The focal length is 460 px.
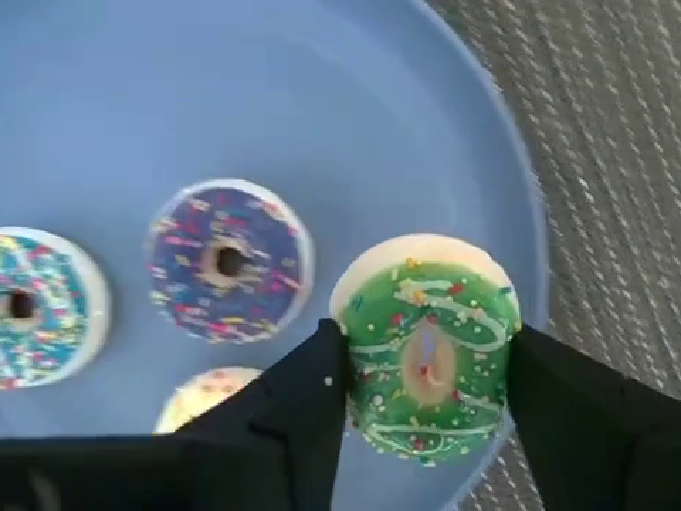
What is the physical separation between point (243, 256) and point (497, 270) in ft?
0.228

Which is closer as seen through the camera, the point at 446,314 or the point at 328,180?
the point at 446,314

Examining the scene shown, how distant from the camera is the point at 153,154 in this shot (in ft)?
0.465

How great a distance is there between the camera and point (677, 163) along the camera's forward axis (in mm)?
139

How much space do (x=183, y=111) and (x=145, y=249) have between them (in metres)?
0.043

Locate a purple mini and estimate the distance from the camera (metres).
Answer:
(227, 263), 0.130 metres

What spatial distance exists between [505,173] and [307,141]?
2.27 inches

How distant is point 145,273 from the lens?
0.148m

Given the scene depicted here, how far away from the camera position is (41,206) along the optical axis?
146mm

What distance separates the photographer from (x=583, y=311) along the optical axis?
0.487 ft

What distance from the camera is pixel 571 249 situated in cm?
14.6

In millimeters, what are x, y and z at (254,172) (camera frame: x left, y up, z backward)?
(25, 25, -141)

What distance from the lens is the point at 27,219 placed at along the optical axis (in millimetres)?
147

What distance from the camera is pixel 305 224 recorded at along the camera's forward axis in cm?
14.3

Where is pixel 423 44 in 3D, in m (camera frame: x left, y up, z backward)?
(-0.022, 0.055, -0.120)

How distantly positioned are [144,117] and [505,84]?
109 mm

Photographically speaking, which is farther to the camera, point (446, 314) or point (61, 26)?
point (61, 26)

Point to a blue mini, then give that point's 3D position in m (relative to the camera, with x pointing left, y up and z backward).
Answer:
(12, 307), at (0.093, -0.015, -0.140)

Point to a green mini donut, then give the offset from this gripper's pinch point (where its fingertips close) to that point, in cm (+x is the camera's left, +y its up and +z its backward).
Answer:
(427, 348), offset (0.3, 0.1, 1.5)
